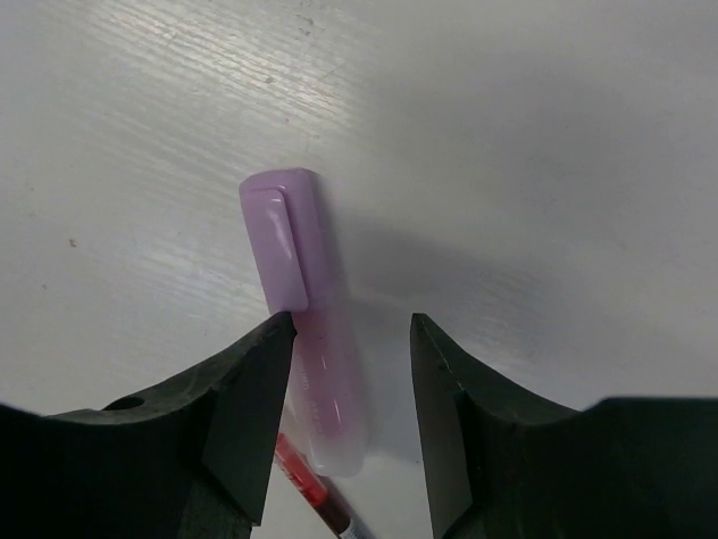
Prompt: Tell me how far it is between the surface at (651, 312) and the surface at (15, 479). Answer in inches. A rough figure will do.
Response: 7 inches

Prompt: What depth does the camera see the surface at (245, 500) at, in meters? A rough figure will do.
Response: 0.10 meters

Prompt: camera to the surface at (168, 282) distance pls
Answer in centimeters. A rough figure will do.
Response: 16 centimeters

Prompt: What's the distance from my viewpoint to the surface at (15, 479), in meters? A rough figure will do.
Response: 0.04 meters

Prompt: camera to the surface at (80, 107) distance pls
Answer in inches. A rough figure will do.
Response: 6 inches

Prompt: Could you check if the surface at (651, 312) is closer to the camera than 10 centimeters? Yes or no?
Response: no

